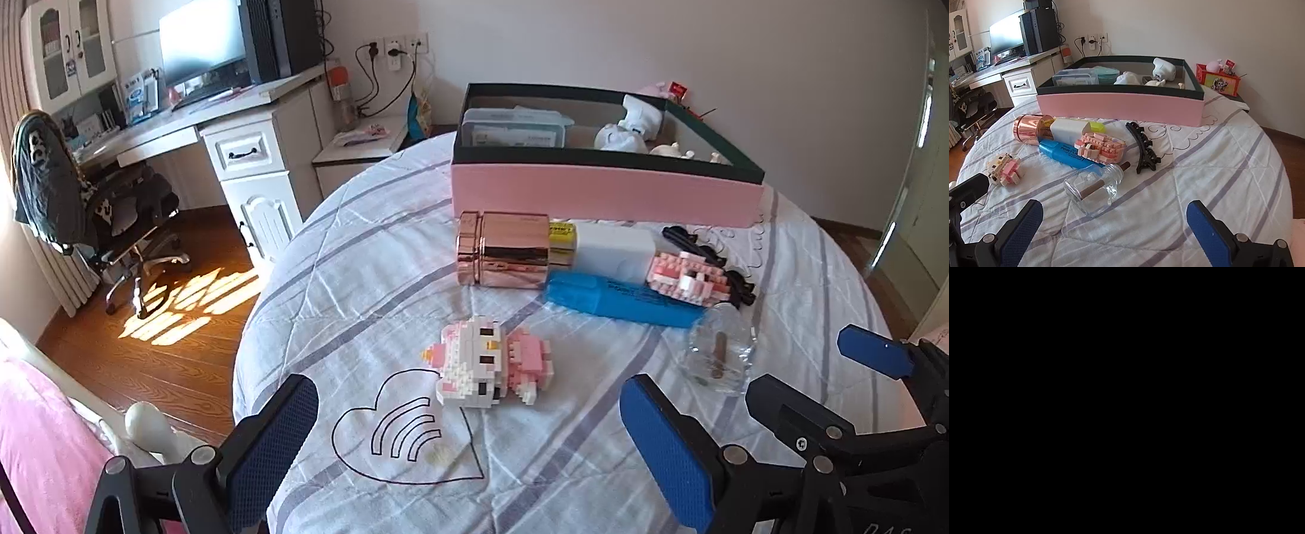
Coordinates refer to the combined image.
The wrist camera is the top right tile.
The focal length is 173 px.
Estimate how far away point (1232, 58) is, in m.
0.989
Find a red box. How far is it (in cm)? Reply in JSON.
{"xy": [1218, 80], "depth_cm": 99.3}
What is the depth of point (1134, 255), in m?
0.120
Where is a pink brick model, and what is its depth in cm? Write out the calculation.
Pixel: (1100, 147)
Edge pixels: (1077, 139), (1123, 155)
Span in the image = √((1123 - 1077)² + (155 - 139)²) = 49 px
True span ≈ 5.3 cm
Depth = focal length × true span / span in the image = 173 × 5.3 / 49 = 18.7 cm
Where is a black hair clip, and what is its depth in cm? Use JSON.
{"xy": [1143, 147], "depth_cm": 20.4}
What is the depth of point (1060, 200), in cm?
16.5
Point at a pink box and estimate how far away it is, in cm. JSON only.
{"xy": [1121, 101], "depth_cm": 25.0}
